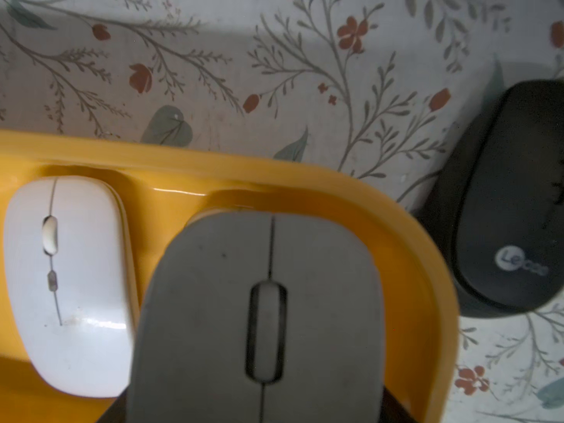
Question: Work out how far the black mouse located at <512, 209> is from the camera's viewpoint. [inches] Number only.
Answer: 4.2

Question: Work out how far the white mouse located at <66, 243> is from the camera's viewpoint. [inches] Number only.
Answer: 4.6

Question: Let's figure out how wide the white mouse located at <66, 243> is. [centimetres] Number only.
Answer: 5.7

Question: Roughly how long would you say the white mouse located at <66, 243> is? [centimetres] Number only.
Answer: 10.3

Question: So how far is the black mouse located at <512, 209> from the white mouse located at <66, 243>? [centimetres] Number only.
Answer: 19.3

